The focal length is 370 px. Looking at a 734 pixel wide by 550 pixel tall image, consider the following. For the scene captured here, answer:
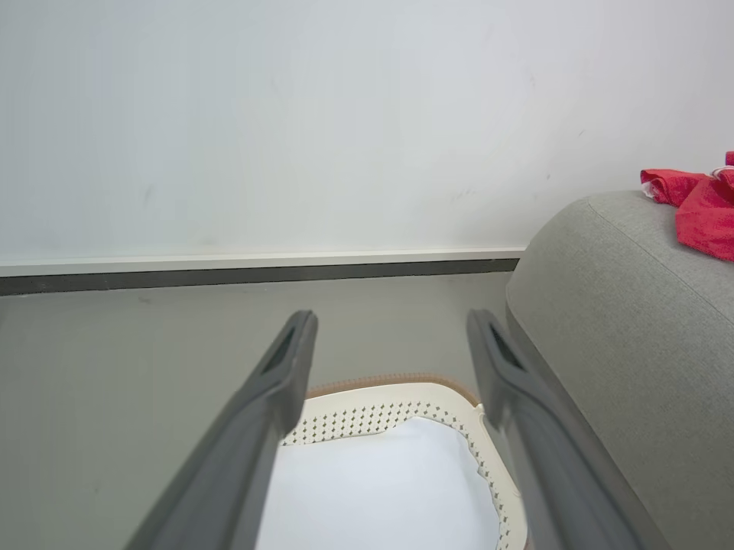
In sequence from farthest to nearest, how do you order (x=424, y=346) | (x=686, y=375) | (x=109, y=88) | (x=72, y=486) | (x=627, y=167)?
(x=627, y=167)
(x=424, y=346)
(x=109, y=88)
(x=72, y=486)
(x=686, y=375)

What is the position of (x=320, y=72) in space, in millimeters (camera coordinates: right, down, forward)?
(-68, -303, 571)

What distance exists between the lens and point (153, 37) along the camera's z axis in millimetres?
499

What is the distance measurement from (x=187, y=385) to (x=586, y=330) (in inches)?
23.52

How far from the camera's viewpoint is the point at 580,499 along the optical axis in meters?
0.054

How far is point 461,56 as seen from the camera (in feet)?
1.966

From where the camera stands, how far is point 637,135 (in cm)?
77.1

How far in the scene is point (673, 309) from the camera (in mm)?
402

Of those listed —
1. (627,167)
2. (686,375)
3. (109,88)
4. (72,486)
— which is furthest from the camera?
(627,167)

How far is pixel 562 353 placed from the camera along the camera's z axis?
0.541 meters

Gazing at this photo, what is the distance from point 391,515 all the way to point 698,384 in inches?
14.59

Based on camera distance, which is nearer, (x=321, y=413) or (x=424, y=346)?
(x=321, y=413)

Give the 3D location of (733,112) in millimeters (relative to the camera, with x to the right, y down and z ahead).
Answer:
(829, -370, 786)

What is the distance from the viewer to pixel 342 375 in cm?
63.4

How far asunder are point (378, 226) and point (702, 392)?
22.48 inches

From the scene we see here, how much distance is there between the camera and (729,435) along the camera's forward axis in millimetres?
333

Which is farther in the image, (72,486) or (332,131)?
(332,131)

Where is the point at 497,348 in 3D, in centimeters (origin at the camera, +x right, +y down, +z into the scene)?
(3.1, 1.8, 8.7)

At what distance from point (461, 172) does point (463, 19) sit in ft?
0.833

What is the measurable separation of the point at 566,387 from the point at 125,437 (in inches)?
24.89

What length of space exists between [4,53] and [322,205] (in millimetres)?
469

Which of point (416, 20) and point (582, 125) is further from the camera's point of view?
point (582, 125)

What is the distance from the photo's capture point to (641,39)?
63.9 cm
